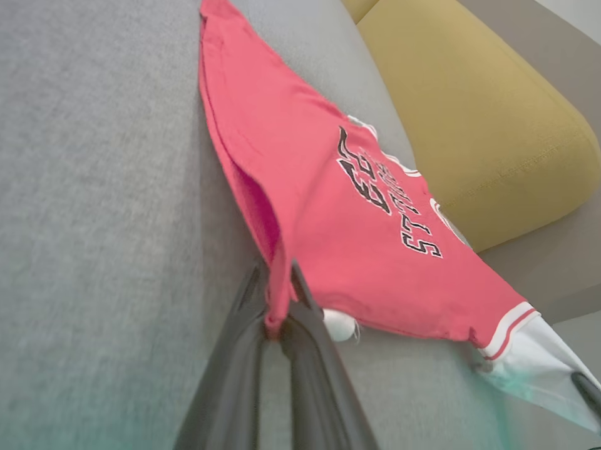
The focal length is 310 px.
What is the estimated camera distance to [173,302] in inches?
4.52

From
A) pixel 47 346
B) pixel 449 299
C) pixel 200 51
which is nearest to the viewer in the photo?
pixel 47 346

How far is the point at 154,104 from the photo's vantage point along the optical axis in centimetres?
15.8

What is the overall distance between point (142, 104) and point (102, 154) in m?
0.044

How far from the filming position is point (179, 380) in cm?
10.4

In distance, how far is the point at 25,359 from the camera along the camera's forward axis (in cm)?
7.6

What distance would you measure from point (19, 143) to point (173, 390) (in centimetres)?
10.4

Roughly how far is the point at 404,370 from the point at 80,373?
0.652ft

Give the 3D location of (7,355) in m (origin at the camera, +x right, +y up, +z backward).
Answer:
(-0.081, -0.036, -0.073)

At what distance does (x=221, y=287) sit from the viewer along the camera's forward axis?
13.4cm

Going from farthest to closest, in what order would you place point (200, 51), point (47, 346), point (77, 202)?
point (200, 51)
point (77, 202)
point (47, 346)

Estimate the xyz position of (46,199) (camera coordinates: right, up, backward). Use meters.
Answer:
(-0.088, 0.009, -0.097)

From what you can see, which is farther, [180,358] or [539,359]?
[539,359]

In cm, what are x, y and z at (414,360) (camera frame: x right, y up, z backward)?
(8.4, -10.1, -22.9)

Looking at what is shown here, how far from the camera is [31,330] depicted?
0.261 feet

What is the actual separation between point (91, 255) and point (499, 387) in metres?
0.368

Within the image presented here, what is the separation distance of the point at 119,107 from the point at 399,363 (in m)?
0.229

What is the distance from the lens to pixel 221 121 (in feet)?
0.576

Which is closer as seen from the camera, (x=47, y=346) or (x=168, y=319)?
(x=47, y=346)

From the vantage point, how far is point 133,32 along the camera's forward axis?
176mm

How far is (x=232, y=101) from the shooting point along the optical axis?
20.1 centimetres
